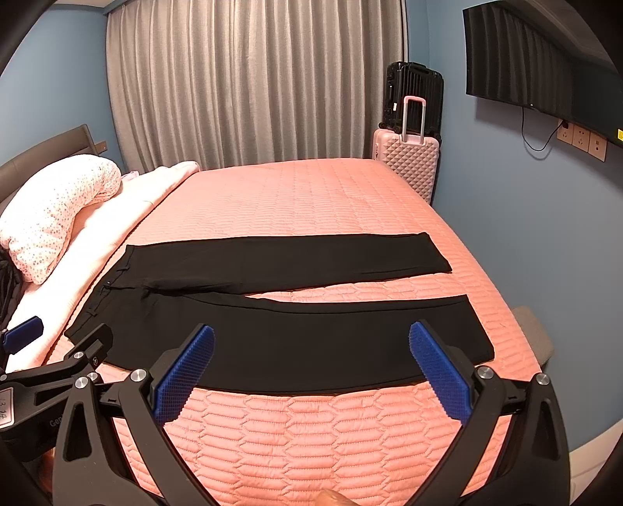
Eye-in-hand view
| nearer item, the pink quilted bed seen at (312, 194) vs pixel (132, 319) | Pixel (132, 319). |
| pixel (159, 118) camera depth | 54.3 inches. |
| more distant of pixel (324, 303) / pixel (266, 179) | Pixel (266, 179). |
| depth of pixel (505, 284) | 34.7 inches. |
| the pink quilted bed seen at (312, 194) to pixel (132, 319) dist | 28.6 inches. |
